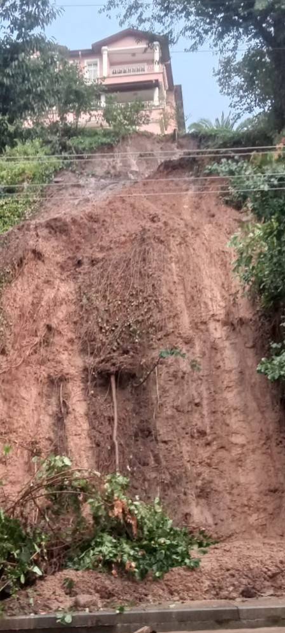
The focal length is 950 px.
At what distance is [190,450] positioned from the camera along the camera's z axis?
1288cm

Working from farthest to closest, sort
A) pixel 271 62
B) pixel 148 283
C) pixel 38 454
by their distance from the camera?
pixel 271 62 → pixel 148 283 → pixel 38 454

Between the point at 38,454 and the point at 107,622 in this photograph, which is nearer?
the point at 107,622

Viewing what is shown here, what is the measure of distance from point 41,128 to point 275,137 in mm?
4374

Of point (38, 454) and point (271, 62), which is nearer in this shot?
point (38, 454)

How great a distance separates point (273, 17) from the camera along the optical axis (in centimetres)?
1810

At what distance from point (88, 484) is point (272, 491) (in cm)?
304

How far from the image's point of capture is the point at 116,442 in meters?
13.0

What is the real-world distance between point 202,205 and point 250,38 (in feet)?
13.7

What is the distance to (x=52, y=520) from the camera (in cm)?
1049

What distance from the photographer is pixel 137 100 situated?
20829 millimetres

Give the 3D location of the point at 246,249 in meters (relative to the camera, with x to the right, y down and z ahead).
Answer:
(1.43, -0.92, 13.32)

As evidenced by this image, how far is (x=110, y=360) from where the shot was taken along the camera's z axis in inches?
538

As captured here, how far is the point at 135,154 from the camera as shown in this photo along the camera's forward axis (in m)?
19.7

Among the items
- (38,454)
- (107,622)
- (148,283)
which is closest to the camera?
(107,622)

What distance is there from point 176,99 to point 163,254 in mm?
14367

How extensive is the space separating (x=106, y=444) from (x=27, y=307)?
9.42 ft

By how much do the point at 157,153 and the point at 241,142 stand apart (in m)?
1.83

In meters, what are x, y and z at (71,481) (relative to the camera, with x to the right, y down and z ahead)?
(-0.80, 1.84, 10.50)

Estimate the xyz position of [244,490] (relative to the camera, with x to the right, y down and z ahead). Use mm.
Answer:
(1351, 2303, 12481)

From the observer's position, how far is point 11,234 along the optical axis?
16734mm

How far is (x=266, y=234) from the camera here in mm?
12929
